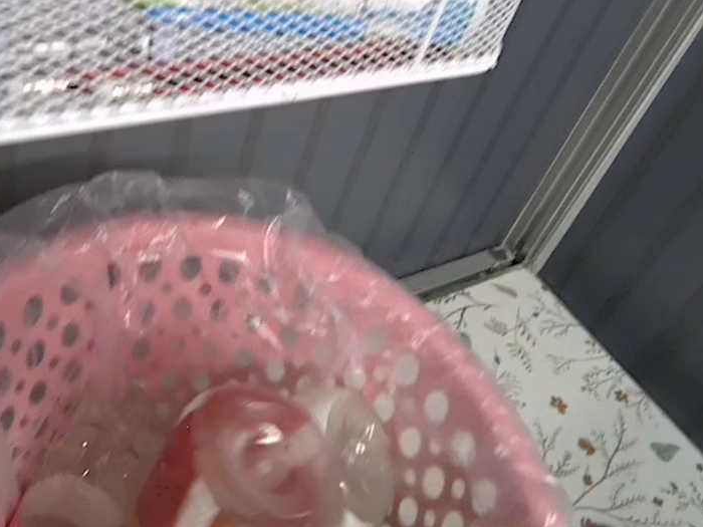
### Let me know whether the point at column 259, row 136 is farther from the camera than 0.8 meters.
no

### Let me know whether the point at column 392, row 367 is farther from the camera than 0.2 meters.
yes

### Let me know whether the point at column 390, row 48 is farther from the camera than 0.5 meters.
no

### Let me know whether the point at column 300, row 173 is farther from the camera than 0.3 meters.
yes

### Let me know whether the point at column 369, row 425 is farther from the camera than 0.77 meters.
no

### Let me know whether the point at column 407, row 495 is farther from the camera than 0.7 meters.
no

